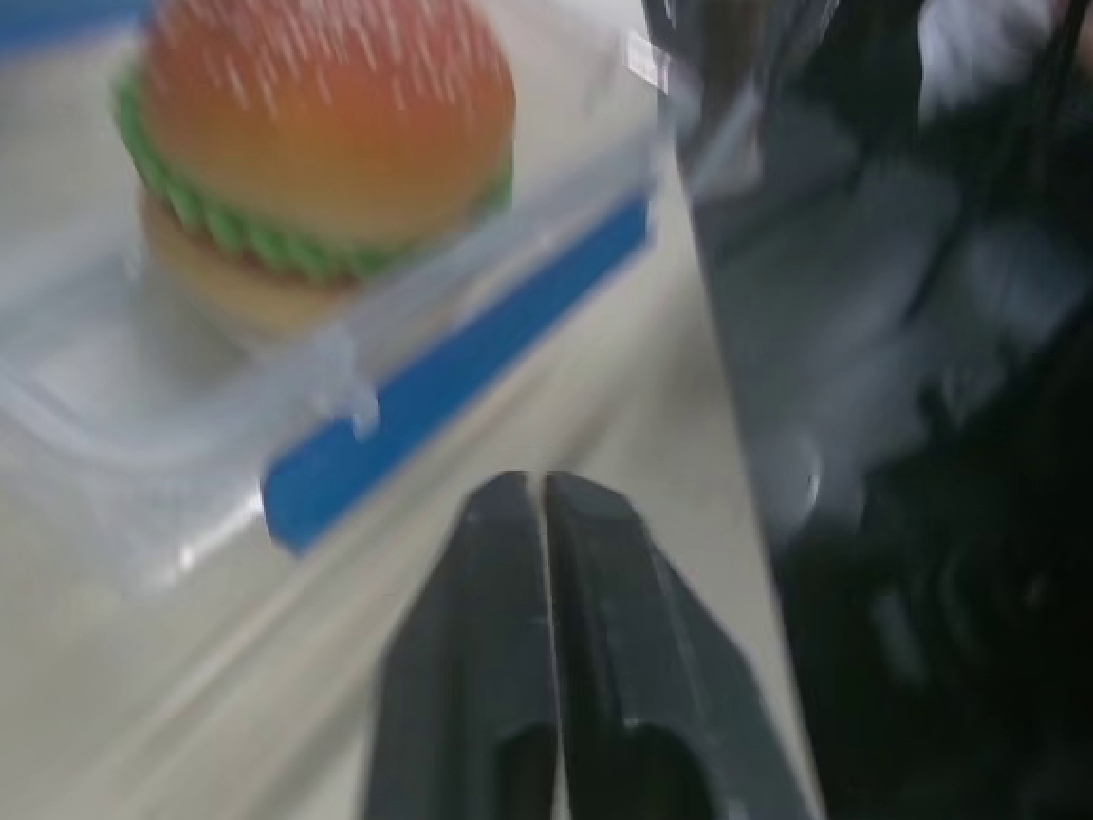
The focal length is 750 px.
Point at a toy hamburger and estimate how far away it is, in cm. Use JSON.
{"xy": [315, 131], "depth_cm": 14.3}
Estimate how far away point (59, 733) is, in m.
0.15
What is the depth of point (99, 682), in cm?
16.2
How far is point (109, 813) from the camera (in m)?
0.15
